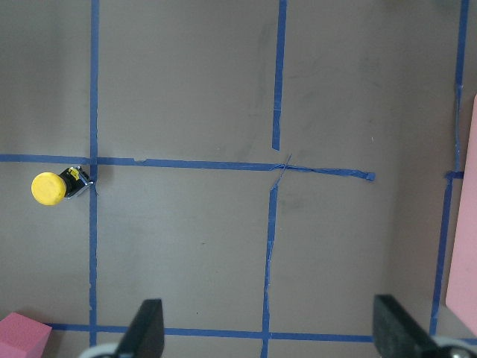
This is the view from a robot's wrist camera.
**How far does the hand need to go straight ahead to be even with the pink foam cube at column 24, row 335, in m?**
0.270 meters

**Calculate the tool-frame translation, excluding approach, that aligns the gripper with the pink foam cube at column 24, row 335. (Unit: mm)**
Left 297 millimeters, down 176 millimeters

